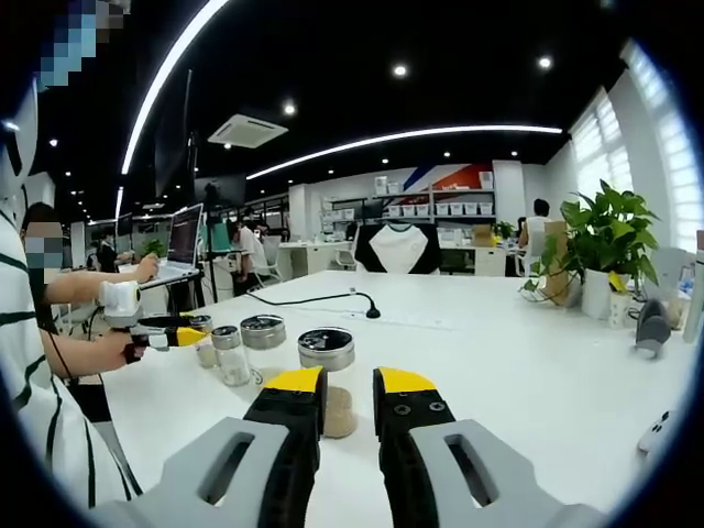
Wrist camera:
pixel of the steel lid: column 328, row 345
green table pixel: not visible
